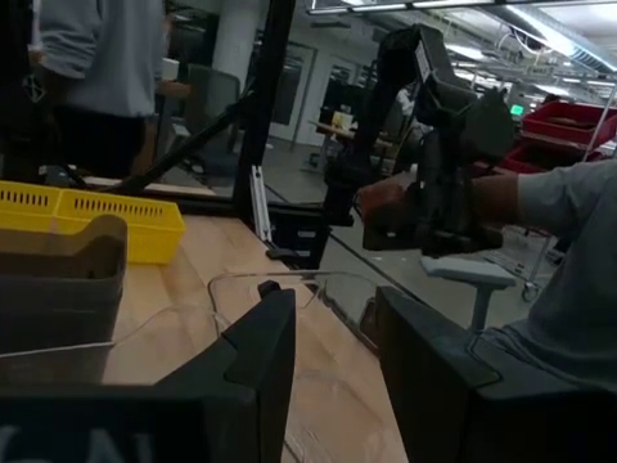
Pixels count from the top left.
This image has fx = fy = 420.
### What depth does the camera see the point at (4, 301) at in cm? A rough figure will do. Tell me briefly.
I'd say 26 centimeters.

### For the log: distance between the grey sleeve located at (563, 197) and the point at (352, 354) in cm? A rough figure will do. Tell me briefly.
Just about 37 centimeters.

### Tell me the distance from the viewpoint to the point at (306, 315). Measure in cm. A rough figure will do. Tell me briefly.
Looks like 54 centimeters.

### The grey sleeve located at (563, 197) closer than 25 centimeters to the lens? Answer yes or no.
no

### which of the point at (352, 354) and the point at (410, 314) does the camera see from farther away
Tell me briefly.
The point at (352, 354) is the more distant one.

